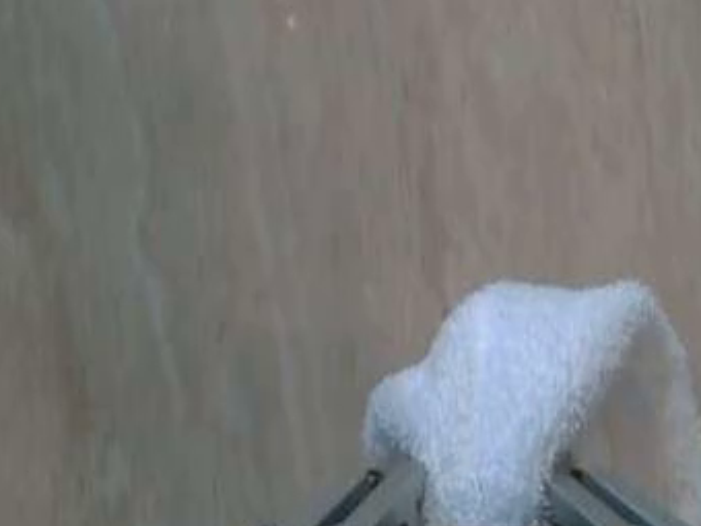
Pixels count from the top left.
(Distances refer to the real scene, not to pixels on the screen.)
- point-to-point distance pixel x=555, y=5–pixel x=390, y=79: 7 cm.
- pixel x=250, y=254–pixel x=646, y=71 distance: 18 cm.
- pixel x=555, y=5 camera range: 27 cm.
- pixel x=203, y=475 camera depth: 28 cm.
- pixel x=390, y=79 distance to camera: 28 cm.
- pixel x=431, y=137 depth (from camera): 28 cm.
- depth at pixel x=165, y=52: 28 cm.
